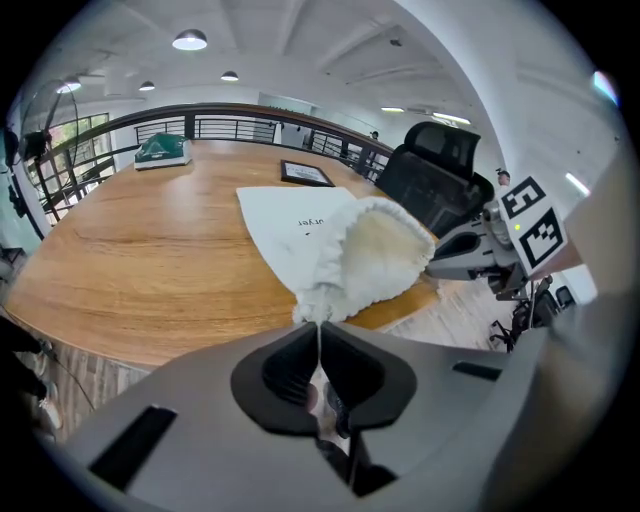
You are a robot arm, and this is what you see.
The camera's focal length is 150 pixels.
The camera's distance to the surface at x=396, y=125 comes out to 4612 mm.
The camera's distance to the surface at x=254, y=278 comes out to 146 mm.
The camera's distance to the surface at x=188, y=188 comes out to 231 mm.
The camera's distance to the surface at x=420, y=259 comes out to 160 mm.
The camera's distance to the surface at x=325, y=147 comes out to 4658 mm.
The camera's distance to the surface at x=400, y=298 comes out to 173 mm.
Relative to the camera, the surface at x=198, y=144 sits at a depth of 514 mm.
